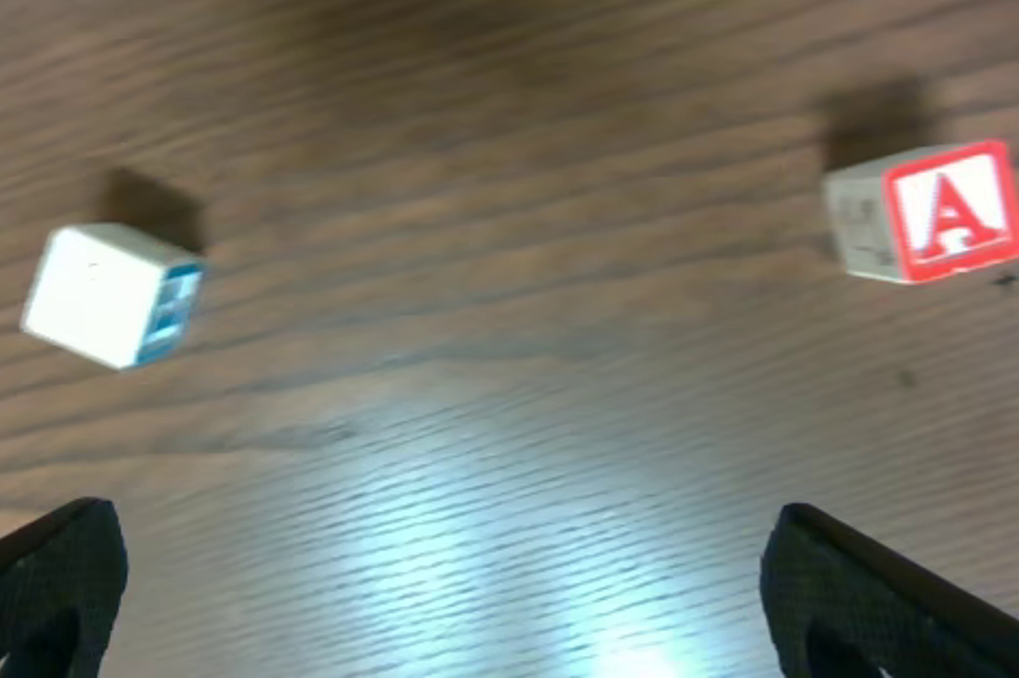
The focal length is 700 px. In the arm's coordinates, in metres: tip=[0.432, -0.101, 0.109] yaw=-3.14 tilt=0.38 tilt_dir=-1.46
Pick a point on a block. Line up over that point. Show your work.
Block: at (117, 281)
Going straight down, the gripper lands at: (450, 370)
Error right in the image ≈ -0.087 m
Error up in the image ≈ 0.027 m
Image right, in the arm's axes = (cos(yaw), sin(yaw)) = (cos(-3.14), sin(-3.14)) = (-1.000, -0.002)
Image up, in the arm's axes = (-sin(yaw), cos(yaw)) = (0.002, -1.000)
Move = error right * image right + error up * image up = -0.087 * (-1.000, -0.002) + 0.027 * (0.002, -1.000) = (0.087, -0.027) m
New position = tip + move = (0.432, -0.101) + (0.087, -0.027) = (0.519, -0.128) m
Length of the move = sqrt(0.087^2 + (-0.027)^2) = 0.091 m
Already lined up (within 0.02 m)? 0.091 >= 0.02, so no
